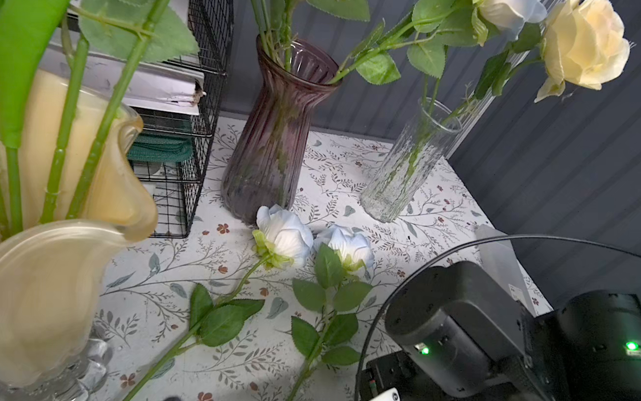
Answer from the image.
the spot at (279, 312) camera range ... 40 cm
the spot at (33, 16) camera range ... 16 cm
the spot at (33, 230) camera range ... 13 cm
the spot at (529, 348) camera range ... 19 cm
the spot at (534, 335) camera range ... 20 cm
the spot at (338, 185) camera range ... 61 cm
